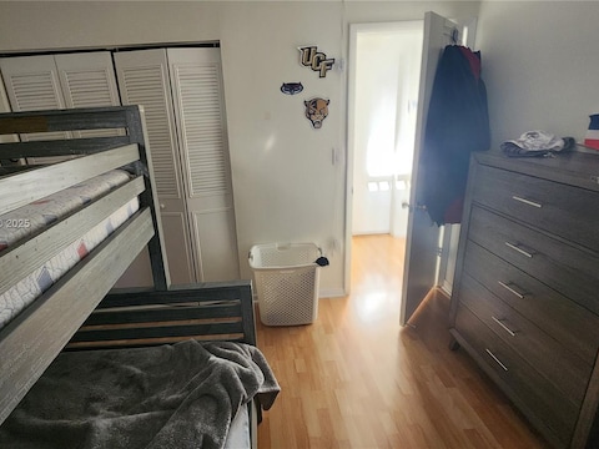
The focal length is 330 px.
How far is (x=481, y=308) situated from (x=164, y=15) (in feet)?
8.28

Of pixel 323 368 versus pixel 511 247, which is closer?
pixel 511 247

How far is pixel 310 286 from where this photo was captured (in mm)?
2313

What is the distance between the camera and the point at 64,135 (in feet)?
7.20

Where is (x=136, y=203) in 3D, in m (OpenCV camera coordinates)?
(-0.67, -0.08, 1.31)

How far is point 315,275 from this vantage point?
229 centimetres

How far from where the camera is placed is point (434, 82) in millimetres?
1948

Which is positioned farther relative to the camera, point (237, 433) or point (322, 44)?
point (322, 44)

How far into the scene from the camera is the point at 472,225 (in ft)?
6.10

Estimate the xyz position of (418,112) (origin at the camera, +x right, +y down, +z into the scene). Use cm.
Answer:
(68, -65, 201)

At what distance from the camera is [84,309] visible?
0.85 metres

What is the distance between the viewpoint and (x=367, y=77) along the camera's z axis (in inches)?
139

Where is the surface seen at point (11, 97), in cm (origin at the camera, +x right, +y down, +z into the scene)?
(-194, -85, 208)

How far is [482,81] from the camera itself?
2193mm

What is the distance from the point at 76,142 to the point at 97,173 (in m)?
0.37

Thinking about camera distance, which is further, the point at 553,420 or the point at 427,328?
the point at 427,328

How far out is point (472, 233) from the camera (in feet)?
6.11

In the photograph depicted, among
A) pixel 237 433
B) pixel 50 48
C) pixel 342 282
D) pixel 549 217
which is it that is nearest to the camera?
pixel 237 433

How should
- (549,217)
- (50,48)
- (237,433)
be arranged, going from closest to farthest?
(237,433)
(549,217)
(50,48)

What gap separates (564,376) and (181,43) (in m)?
2.62

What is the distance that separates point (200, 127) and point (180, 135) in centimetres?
15

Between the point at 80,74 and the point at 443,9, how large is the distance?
7.89ft

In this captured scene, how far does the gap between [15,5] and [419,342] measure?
330 centimetres
